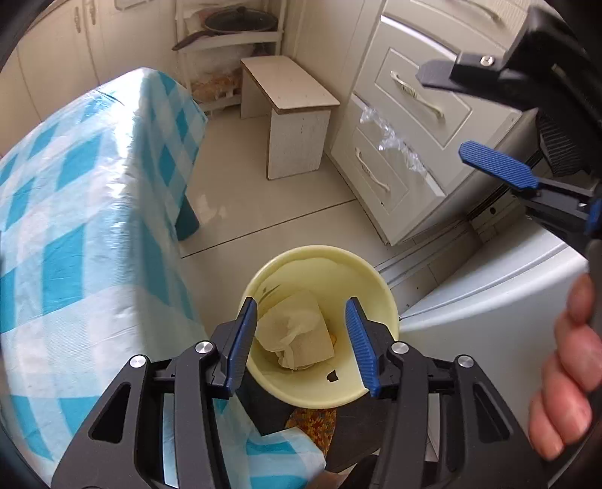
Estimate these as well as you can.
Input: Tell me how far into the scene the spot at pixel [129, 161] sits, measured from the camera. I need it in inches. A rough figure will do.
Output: Maybe 5in.
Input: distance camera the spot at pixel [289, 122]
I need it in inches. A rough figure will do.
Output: Somewhere near 20in.
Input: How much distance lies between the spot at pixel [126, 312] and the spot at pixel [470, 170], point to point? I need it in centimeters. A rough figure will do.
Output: roughly 45cm
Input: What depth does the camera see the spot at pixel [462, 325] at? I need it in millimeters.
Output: The depth is 238mm.
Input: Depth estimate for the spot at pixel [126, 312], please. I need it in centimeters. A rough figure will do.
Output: Roughly 9cm.
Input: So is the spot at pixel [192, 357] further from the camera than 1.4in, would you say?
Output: yes
